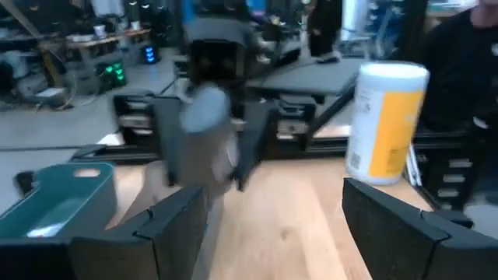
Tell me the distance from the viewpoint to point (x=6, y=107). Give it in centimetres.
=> The depth is 402.9 cm.
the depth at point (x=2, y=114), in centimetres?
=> 388.2 cm.
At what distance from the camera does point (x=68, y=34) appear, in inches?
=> It's roughly 174.8 in from the lens.
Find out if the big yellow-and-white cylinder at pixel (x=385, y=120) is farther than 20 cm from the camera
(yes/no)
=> Yes.
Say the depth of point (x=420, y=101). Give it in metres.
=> 0.414 m or so.
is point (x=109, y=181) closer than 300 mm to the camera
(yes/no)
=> No.
